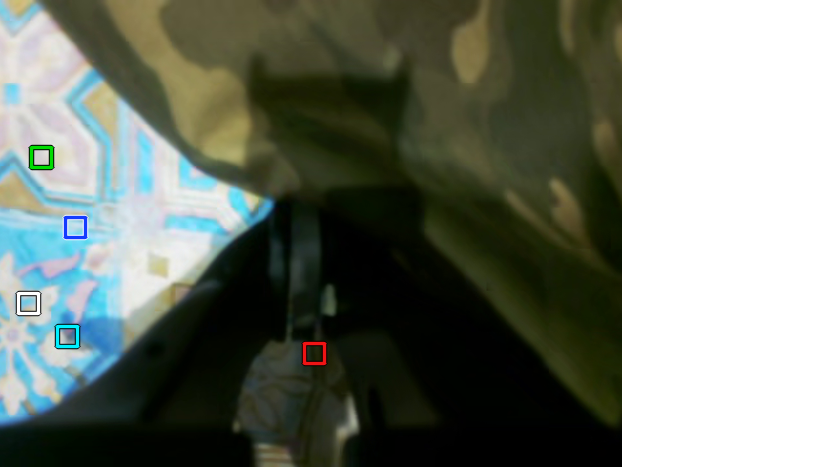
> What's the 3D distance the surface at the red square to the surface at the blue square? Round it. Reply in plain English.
The distance of the surface at the red square from the surface at the blue square is about 9 centimetres.
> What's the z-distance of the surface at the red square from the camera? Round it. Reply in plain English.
In camera coordinates, the surface at the red square has a depth of 12 centimetres.
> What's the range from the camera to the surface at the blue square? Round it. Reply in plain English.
The surface at the blue square appears at a camera distance of 12 centimetres.
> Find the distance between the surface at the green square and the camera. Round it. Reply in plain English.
The camera sees the surface at the green square at a depth of 11 centimetres.
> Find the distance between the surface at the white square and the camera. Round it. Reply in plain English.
The depth of the surface at the white square is 12 centimetres.
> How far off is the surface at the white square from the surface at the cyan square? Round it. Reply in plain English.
As the crow flies, the surface at the cyan square to the surface at the white square is 2 centimetres.
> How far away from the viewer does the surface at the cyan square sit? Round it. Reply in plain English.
The surface at the cyan square appears at a camera distance of 12 centimetres.
